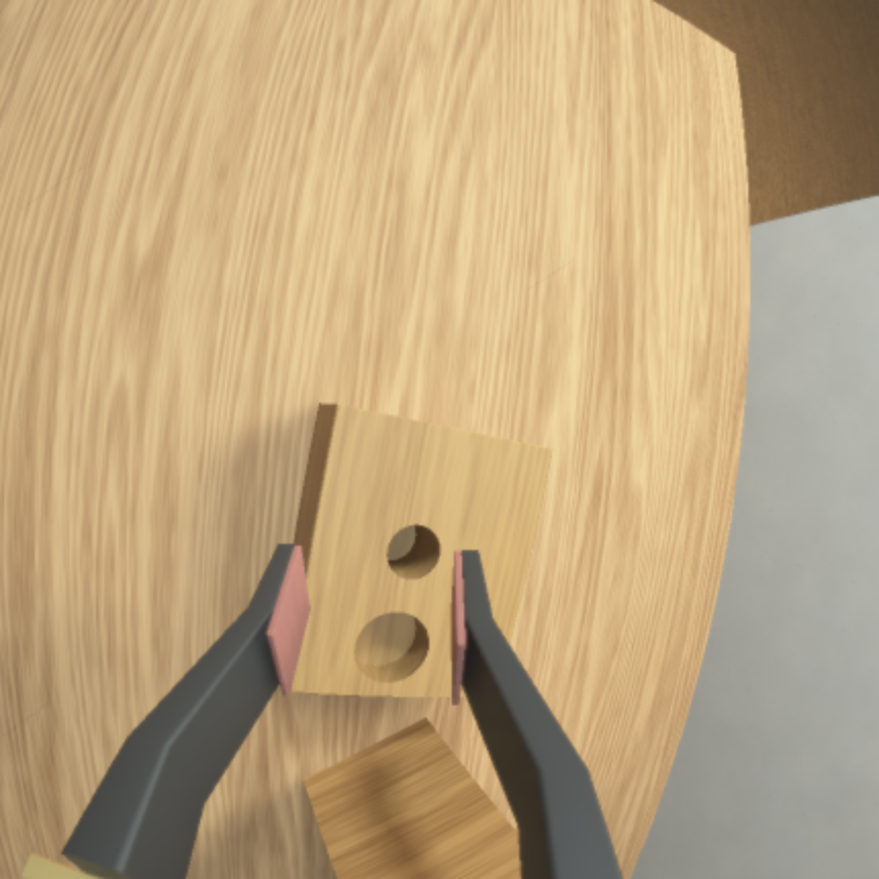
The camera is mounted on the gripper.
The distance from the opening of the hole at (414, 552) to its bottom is 0.027 meters.
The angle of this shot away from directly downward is 23 deg.
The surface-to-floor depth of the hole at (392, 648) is 0.015 meters.
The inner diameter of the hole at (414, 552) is 0.020 meters.
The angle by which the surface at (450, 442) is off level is 0 deg.
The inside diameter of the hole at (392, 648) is 0.029 meters.
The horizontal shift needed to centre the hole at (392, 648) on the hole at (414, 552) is 0.037 meters.
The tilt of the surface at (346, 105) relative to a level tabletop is 0 deg.
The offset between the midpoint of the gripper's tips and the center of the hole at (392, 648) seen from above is 0.045 meters.
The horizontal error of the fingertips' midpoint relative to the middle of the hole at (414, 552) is 0.026 meters.
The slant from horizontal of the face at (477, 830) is 90 deg.
